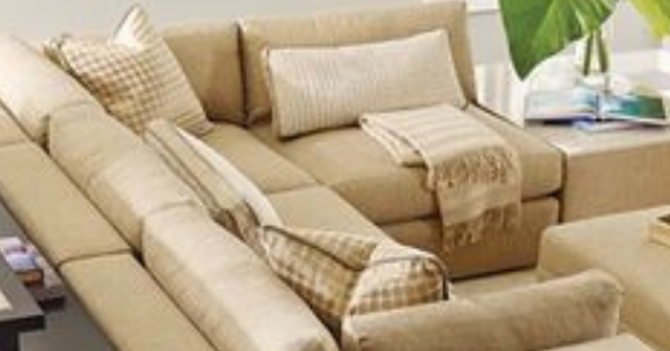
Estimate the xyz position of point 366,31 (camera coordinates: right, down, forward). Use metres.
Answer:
(0.11, -0.48, 5.84)

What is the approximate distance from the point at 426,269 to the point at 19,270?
86 cm

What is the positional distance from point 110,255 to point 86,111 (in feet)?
3.03

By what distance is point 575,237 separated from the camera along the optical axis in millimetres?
4814

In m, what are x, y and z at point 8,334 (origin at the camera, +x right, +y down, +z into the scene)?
(-0.60, 0.29, 3.20)

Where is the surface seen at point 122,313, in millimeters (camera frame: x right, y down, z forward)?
(-431, 281, 3522)

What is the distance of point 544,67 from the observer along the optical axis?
6.80 metres

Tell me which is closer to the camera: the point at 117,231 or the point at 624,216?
the point at 117,231

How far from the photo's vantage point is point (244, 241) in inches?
158

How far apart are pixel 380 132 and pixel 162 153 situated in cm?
126

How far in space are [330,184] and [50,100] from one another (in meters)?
0.93

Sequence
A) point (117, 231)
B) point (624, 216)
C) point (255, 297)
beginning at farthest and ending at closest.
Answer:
point (624, 216), point (117, 231), point (255, 297)

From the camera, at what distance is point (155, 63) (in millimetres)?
5318

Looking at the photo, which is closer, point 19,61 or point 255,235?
point 255,235

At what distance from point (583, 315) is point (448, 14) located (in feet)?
8.61

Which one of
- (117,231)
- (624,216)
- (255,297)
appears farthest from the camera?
(624,216)

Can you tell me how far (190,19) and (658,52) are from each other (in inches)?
92.9

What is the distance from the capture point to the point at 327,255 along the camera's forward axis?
3582 millimetres

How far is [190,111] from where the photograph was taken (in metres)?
5.39

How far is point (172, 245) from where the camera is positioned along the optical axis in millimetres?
3699

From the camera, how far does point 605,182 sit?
5.61 meters

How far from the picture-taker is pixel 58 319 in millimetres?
3570
